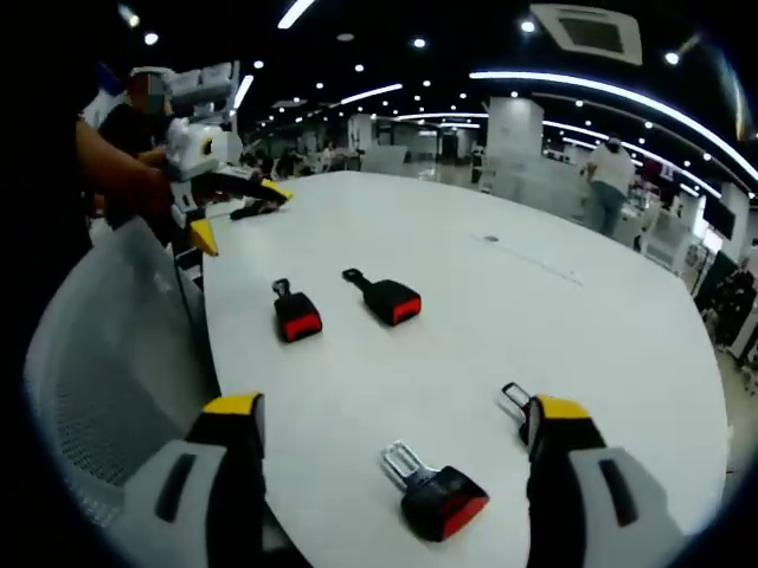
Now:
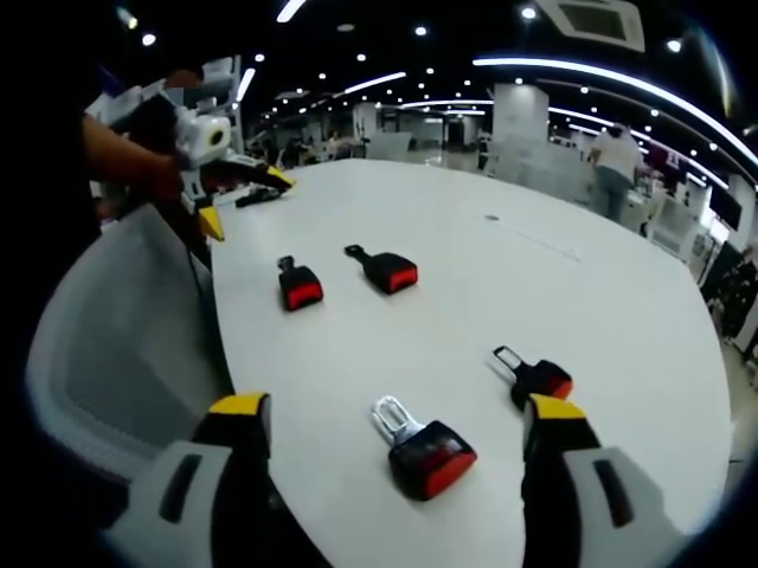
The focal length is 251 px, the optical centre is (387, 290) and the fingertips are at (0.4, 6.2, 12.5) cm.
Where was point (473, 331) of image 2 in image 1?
[479, 366]
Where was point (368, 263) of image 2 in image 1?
[369, 290]
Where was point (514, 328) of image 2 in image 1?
[520, 360]
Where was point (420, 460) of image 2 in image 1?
[434, 505]
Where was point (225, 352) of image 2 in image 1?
[219, 380]
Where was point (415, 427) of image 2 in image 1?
[427, 473]
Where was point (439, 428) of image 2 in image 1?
[452, 474]
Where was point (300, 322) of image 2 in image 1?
[298, 354]
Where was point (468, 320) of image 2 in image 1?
[473, 353]
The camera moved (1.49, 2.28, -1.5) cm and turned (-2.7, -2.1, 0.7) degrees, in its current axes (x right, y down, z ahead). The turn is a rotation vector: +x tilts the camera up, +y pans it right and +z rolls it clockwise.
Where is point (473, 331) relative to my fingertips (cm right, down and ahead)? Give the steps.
In image 1: (479, 366)
Lens distortion: too large to triangulate
Estimated depth ≈ 26.3 cm
Right of the camera ≈ 9.4 cm
Down from the camera ≈ 4.6 cm
From the fingertips = (right, down, depth) - fingertips = (9.4, 4.6, 26.3) - (0.4, 6.2, 12.5) = (9.0, -1.6, 13.8) cm
Is that point where the fingertips would close? no
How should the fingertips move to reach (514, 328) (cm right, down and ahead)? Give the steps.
In image 1: (520, 360)
Lens distortion: too large to triangulate
Estimated depth ≈ 26.4 cm
Right of the camera ≈ 14.8 cm
Down from the camera ≈ 4.5 cm
From the fingertips = (right, down, depth) - fingertips = (14.8, 4.5, 26.4) - (0.4, 6.2, 12.5) = (14.4, -1.7, 13.9) cm
Is that point where the fingertips would close? no
